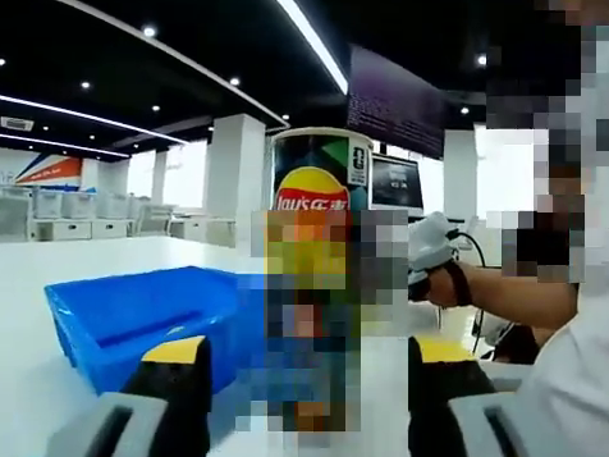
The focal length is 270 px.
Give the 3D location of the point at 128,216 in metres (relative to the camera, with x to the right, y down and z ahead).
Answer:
(-1.810, -0.089, 2.343)

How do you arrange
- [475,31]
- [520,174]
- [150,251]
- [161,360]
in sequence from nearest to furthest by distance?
[161,360]
[150,251]
[475,31]
[520,174]

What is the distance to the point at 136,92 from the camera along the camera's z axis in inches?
138.58

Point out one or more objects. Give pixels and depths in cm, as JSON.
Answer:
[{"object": "blue box", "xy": [140, 316], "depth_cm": 26.9}, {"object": "chip can", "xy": [321, 176], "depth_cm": 13.9}]

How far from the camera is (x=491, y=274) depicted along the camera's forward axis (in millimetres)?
319

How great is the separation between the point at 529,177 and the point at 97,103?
7.980m

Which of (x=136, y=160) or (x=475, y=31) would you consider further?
(x=136, y=160)

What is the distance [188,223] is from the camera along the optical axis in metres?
3.007

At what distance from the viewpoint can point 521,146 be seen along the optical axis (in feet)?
11.541

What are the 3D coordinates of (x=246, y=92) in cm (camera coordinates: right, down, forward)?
(-95.7, -218.6, 390.6)

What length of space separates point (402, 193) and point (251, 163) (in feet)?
13.453

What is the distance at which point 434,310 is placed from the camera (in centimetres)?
41.5

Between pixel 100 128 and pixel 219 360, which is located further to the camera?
pixel 100 128

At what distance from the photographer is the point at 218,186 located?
470.0 centimetres

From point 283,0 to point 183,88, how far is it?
285.1 cm

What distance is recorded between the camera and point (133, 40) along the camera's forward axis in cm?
220.0

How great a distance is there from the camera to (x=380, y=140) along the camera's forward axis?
0.949m

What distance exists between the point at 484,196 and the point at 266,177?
413.7 cm
